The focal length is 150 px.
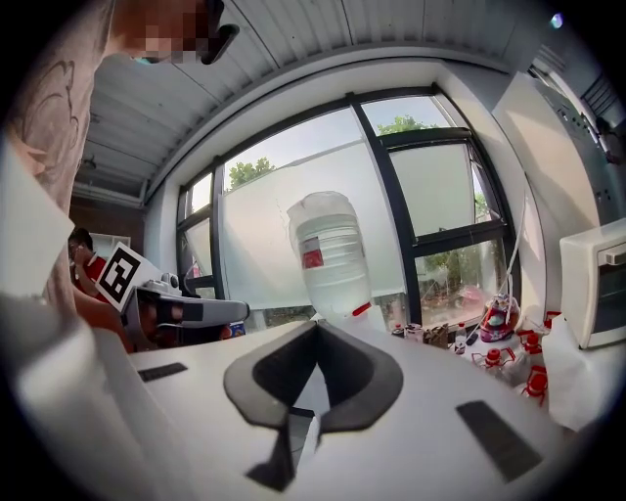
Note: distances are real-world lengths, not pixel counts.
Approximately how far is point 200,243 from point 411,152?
95.95 inches

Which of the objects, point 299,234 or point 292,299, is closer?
point 299,234

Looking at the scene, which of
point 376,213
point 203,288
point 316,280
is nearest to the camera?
point 316,280

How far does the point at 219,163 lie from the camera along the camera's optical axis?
1516 millimetres

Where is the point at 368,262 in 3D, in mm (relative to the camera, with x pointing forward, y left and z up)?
(1002, -368, -99)

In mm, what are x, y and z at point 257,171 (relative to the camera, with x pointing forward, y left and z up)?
(1358, 587, 782)

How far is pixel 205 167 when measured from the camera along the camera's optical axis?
63.87 inches

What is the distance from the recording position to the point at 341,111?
1.14 meters

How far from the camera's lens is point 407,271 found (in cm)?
83.0

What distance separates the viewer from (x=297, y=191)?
119.5 centimetres

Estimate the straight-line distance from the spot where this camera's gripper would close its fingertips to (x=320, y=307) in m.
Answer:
0.42

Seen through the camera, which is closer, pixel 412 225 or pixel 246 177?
pixel 412 225

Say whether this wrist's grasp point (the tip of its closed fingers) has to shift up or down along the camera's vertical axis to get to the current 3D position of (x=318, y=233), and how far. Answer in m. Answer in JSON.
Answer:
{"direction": "up", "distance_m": 0.103}

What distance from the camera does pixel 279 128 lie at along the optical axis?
1.29 meters

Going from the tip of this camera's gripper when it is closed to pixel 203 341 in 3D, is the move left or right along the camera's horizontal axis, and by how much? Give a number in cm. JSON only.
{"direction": "left", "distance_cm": 13.2}

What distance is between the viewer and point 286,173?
1244mm

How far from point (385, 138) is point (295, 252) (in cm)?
111.9

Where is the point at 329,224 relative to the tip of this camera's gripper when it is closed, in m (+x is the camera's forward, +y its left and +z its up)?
(0.377, -0.052, 0.132)

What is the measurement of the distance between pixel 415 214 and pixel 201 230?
2260mm

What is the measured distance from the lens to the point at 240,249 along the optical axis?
53.91 inches

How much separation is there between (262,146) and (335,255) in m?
1.57

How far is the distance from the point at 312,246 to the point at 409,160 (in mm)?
1101

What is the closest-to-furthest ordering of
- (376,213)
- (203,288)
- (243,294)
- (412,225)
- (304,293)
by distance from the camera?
(412,225) < (376,213) < (304,293) < (243,294) < (203,288)

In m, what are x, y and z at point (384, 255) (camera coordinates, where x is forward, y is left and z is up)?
(0.970, -0.479, -0.050)

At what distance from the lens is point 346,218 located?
49.9 cm

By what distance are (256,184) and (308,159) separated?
0.56m

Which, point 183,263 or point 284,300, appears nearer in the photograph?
point 284,300
